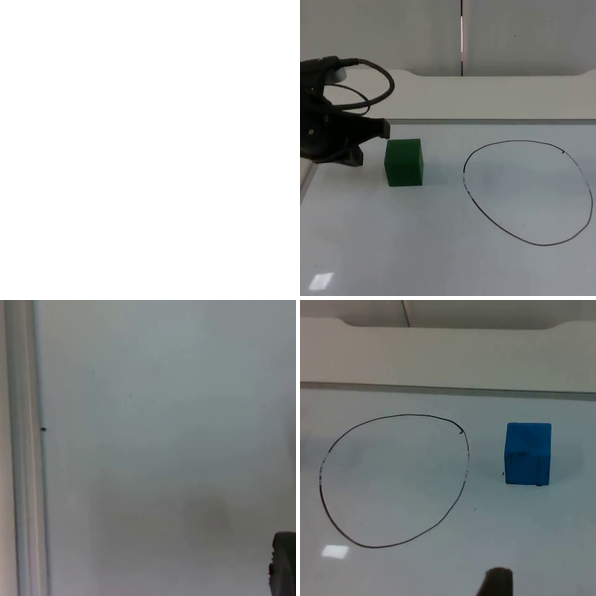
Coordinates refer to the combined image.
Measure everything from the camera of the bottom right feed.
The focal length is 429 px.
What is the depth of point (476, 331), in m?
0.70
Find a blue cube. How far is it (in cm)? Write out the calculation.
Position in the image: (527, 453)
Endpoints: (526, 484), (528, 423)
Span in the image = sqrt((528 - 526)^2 + (484 - 423)^2) = 61 px
Real span ≈ 6.7 cm
Depth = focal length * real span / span in the image = 429 * 6.7 / 61 = 47.1 cm
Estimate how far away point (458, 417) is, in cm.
55.6
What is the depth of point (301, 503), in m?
0.48
